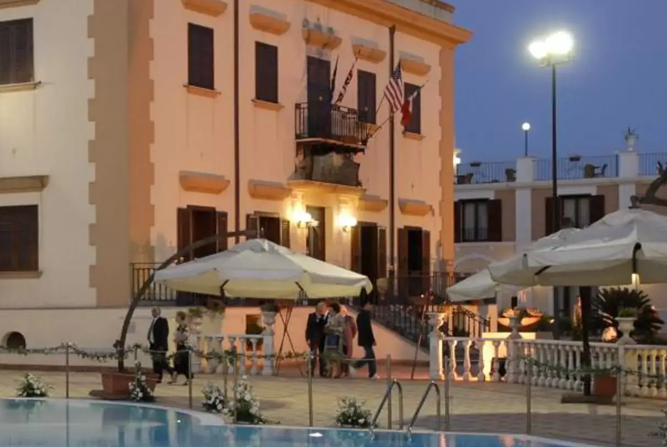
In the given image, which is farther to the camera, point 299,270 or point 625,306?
point 625,306

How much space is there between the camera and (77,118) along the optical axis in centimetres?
2714

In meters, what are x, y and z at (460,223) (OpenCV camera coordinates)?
(5.16, 0.04, 58.96)

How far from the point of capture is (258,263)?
19876mm

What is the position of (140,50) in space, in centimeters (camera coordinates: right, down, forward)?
(-374, -337, 2696)

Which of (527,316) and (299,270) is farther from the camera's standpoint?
(527,316)

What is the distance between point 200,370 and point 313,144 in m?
6.93

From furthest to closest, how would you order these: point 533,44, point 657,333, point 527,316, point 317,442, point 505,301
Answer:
point 505,301
point 657,333
point 527,316
point 533,44
point 317,442

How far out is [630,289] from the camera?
41282 millimetres

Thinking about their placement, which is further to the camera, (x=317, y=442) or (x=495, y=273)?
(x=495, y=273)

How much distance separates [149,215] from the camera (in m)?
27.1

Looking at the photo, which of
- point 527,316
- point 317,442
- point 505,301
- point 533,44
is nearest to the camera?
point 317,442

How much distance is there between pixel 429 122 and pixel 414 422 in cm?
1986

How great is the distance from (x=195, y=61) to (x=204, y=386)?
7890mm

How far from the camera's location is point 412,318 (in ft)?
101

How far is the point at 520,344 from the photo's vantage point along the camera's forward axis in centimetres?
2425

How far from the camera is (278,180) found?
101ft

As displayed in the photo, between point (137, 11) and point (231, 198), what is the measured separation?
461 cm

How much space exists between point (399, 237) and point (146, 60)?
10084mm

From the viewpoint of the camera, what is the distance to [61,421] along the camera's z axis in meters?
18.7

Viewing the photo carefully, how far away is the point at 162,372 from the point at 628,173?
35166 millimetres

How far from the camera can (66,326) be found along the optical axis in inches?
1058

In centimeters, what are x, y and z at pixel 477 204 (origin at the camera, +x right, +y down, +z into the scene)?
(582, -73, 5866)
